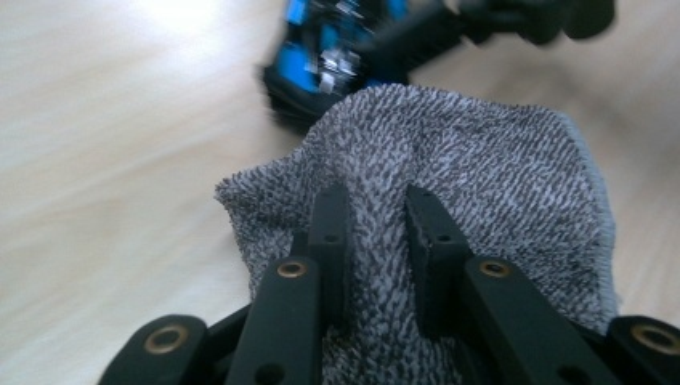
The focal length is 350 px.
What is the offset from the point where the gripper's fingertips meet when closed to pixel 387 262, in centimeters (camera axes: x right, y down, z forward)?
(0.1, 0.8, -3.8)

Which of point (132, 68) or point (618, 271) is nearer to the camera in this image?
point (618, 271)

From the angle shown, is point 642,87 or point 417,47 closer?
point 417,47

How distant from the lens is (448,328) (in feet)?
0.24

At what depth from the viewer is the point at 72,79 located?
0.17 m

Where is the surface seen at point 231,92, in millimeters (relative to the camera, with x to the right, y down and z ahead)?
(-54, -50, 174)

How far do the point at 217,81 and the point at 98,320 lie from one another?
4.63 inches

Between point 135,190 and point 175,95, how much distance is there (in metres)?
0.05

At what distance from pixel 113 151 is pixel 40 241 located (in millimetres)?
44

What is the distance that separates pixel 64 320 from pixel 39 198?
52 millimetres

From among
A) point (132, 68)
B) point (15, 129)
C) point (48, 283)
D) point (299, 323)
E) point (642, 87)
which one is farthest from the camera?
point (642, 87)

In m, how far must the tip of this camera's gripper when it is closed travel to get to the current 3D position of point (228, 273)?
0.06

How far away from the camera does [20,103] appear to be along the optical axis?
15.6cm

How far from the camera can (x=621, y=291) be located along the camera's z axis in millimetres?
149

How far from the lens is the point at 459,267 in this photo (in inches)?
2.77

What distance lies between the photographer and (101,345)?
0.383 feet

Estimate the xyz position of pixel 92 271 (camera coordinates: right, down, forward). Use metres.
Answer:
(-0.091, 0.029, 0.127)

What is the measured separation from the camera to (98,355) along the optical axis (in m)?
0.12

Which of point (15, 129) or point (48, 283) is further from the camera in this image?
point (15, 129)

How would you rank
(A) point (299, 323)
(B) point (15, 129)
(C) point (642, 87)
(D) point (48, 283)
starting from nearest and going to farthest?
1. (A) point (299, 323)
2. (D) point (48, 283)
3. (B) point (15, 129)
4. (C) point (642, 87)

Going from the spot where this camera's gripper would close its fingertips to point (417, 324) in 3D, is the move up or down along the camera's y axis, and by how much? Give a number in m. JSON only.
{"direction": "down", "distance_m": 0.021}

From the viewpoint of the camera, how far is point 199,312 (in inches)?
4.93

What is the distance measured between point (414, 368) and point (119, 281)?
0.364 ft

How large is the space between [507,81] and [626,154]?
75mm

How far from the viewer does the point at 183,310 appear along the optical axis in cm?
12.5

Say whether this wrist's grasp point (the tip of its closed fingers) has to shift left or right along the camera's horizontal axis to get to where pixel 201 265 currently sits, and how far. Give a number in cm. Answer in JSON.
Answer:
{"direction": "left", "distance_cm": 6.3}

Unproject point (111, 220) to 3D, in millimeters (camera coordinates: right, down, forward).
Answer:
(-91, 11, 137)
